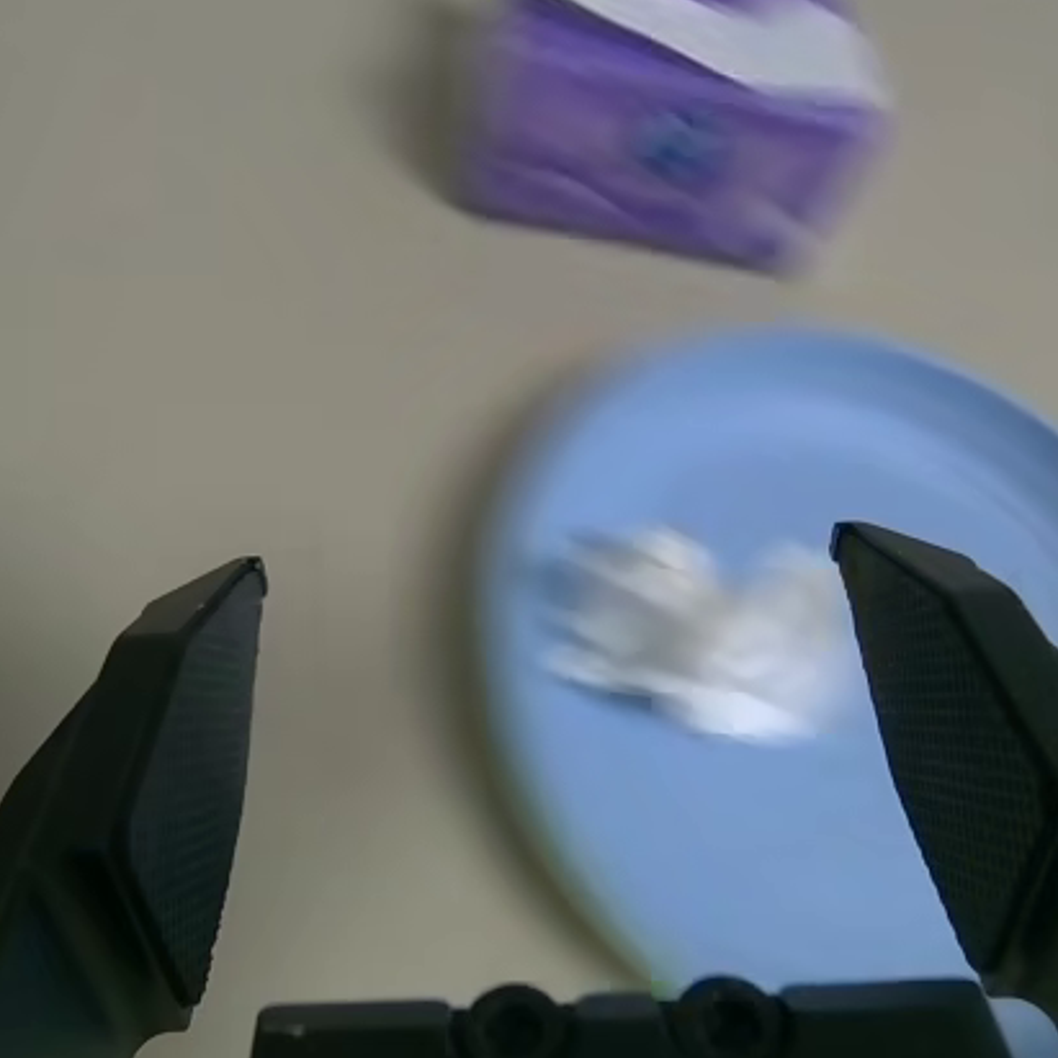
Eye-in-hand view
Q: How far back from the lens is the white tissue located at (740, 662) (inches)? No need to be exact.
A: Around 10 in.
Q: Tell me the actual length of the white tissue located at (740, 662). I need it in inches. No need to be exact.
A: 3 in or so.
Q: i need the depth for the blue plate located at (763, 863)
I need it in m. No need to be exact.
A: It's roughly 0.24 m from the lens.
